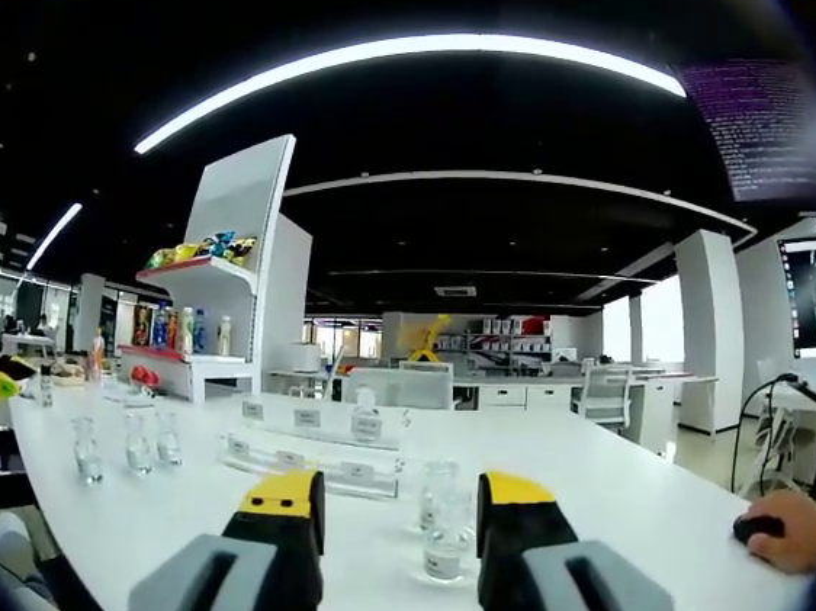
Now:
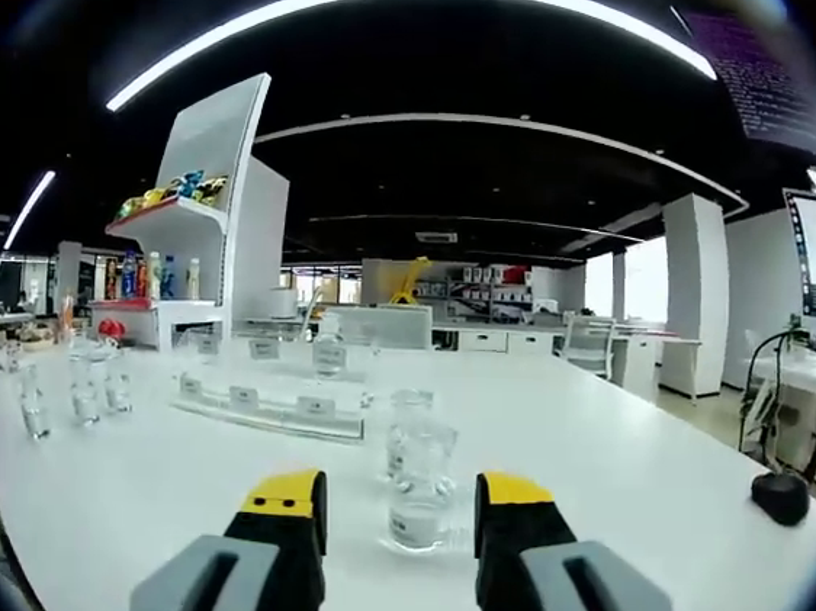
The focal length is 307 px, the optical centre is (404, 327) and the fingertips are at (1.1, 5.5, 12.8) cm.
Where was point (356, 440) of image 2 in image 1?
[392, 498]
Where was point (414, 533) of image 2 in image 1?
[443, 569]
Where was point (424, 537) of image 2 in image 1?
[450, 572]
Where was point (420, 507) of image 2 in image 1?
[447, 550]
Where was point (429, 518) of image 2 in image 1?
[453, 558]
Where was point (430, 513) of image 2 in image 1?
[454, 554]
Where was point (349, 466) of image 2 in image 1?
[387, 520]
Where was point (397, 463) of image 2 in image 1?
[428, 518]
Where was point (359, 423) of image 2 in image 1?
[393, 482]
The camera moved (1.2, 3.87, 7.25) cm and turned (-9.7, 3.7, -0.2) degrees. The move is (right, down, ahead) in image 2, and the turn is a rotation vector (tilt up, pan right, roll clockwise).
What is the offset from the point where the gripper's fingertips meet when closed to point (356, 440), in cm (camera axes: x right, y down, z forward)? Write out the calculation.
Match in image 1: (392, 498)
Lens distortion: too large to triangulate
Depth ≈ 36.0 cm
Right of the camera ≈ -6.0 cm
Down from the camera ≈ 14.1 cm
From the fingertips = (right, down, depth) − fingertips = (-6.0, 14.1, 36.0) − (1.1, 5.5, 12.8) = (-7.1, 8.6, 23.2) cm
Is that point where the fingertips would close? no
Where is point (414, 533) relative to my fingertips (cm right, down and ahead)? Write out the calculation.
Match in image 1: (443, 569)
Lens distortion: too large to triangulate
Depth ≈ 16.7 cm
Right of the camera ≈ 0.6 cm
Down from the camera ≈ 13.4 cm
From the fingertips = (right, down, depth) − fingertips = (0.6, 13.4, 16.7) − (1.1, 5.5, 12.8) = (-0.5, 7.9, 3.9) cm
Is that point where the fingertips would close? no
